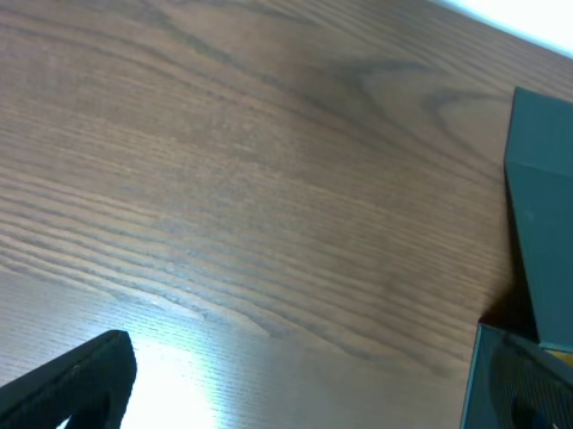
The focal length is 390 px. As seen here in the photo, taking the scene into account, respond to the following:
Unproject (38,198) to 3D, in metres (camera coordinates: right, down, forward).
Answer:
(-0.206, -0.013, 0.333)

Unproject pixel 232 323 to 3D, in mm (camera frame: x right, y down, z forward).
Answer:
(-47, 96, 345)

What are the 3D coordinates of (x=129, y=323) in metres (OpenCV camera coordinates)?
(-0.133, 0.093, 0.336)

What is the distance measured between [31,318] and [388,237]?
12.38 inches

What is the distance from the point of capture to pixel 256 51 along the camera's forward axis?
35.6 cm

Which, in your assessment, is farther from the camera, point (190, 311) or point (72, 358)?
point (190, 311)

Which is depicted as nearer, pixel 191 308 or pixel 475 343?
pixel 191 308

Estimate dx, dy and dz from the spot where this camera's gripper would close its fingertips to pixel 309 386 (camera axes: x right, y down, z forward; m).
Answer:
(0.017, 0.122, 0.254)

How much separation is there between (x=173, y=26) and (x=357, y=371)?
354 mm

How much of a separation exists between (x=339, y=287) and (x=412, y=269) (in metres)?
0.073

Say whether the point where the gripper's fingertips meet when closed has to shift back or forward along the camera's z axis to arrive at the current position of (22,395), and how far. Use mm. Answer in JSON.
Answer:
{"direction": "back", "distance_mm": 30}

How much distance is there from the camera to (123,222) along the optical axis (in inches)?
13.34

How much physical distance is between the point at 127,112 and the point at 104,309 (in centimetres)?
16.9

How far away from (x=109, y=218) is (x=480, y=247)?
34.5 cm

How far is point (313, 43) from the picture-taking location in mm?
362

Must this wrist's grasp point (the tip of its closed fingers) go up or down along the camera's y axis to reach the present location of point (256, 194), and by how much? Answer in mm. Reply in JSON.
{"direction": "up", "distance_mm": 52}

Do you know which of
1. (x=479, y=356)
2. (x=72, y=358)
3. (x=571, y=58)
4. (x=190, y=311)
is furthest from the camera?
(x=571, y=58)

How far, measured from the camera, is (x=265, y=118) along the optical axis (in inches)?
13.96

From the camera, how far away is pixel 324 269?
35.5 cm

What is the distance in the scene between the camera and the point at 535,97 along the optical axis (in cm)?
38.4

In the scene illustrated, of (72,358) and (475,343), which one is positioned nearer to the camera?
(72,358)

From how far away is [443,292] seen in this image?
36.6cm

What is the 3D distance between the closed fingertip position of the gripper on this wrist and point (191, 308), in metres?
0.265

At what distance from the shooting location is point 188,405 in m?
0.338

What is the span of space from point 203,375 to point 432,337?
8.44 inches

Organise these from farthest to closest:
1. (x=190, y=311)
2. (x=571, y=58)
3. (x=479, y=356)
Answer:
1. (x=571, y=58)
2. (x=479, y=356)
3. (x=190, y=311)

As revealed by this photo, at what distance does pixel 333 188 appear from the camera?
359 millimetres
